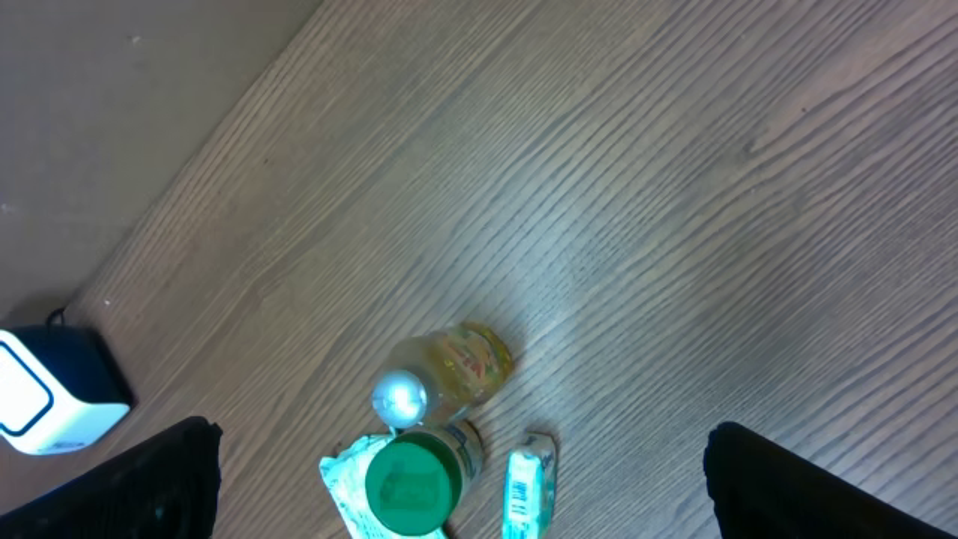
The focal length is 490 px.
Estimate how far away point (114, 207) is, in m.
0.49
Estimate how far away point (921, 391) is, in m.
0.33
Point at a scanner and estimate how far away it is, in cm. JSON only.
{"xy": [44, 393], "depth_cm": 45.4}
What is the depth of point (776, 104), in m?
0.35
